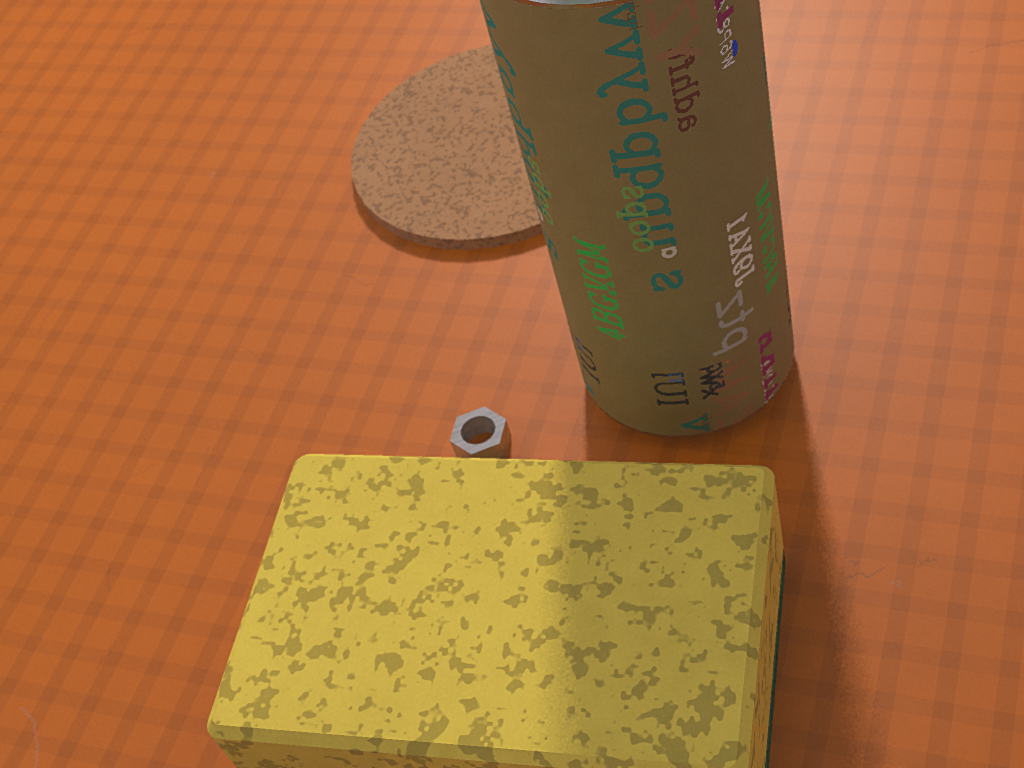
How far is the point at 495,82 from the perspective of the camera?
1.483 ft

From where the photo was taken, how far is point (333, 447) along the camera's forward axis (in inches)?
14.85

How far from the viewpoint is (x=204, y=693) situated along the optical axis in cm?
33.8

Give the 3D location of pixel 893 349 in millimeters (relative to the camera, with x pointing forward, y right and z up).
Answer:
(359, 93, 8)

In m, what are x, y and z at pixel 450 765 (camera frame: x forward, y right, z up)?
(0.280, -0.012, -0.073)

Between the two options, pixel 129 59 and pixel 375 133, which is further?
pixel 129 59

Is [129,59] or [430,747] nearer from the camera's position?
[430,747]

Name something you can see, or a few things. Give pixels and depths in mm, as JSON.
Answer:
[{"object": "nut", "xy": [479, 426], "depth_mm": 368}]

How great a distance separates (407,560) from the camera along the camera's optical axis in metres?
0.31

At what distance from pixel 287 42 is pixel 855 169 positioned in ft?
0.67

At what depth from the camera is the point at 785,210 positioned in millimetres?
397

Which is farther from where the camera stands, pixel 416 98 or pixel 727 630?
pixel 416 98

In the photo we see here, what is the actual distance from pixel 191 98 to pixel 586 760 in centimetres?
29.8

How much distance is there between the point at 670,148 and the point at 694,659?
0.10 metres

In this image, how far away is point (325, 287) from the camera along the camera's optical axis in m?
0.42

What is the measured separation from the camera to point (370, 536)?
312mm

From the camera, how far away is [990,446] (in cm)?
33.6

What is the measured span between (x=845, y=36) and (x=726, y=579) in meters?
0.21
